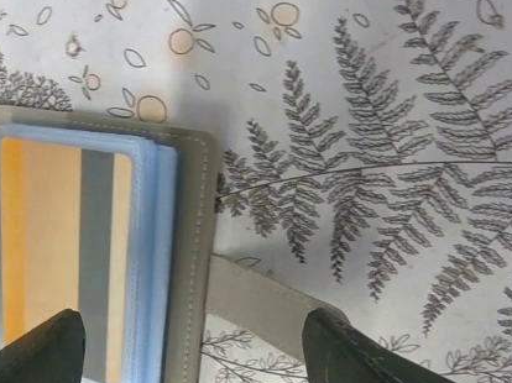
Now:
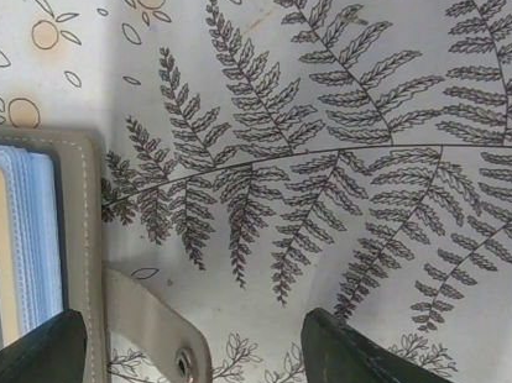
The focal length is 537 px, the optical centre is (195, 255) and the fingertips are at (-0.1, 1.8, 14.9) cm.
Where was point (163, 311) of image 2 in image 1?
[262, 298]
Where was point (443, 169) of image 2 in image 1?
out of view
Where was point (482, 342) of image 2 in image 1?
out of view
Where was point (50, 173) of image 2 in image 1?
[173, 164]
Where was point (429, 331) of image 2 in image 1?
out of view
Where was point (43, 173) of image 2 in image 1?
[167, 164]
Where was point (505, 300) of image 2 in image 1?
out of view
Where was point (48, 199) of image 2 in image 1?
[169, 187]
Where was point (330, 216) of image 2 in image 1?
[430, 222]
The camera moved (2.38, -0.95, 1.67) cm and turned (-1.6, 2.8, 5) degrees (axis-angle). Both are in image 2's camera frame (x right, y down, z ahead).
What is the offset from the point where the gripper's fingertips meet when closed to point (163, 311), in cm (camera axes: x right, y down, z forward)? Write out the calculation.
Match in image 1: (262, 298)
Lens distortion: small
Without the rotation = (262, 298) rotated by (1.6, -2.8, -5) degrees = (238, 278)
Disparity in x = 238 - 163 = 75 px
Pixels from centre = 238 - 195 = 43 px
Depth = (focal length * move right - pixels from centre * move ahead) / disparity = (537 * 2.38 - 43 * 1.67) / 75 = (1278.06 - 71.81) / 75 = 1206.25 / 75 = 16.1 cm
Right of the camera = (x - centre x) * depth / focal length = (163 - 195) * 16.1 / 537 = -1.0 cm
Down from the camera = (y - centre y) * depth / focal length = (311 - 255) * 16.1 / 537 = 1.7 cm
From the fingertips = (right, down, depth) - fingertips = (-1.0, 1.7, 16.1) - (-0.1, 1.8, 14.9) = (-0.9, -0.1, 1.2) cm
Between the fingers? maybe
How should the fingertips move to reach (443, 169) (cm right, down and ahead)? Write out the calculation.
Match in image 1: out of view, so can't triangulate
Depth by eye: about 13.1 cm
Right of the camera = (x - centre x) * depth / focal length = (443 - 195) * 13.1 / 537 = 6.0 cm
Down from the camera = (y - centre y) * depth / focal length = (169 - 255) * 13.1 / 537 = -2.1 cm
From the fingertips = (right, down, depth) - fingertips = (6.0, -2.1, 13.1) - (-0.1, 1.8, 14.9) = (6.1, -3.9, -1.8) cm
Between the fingers? no
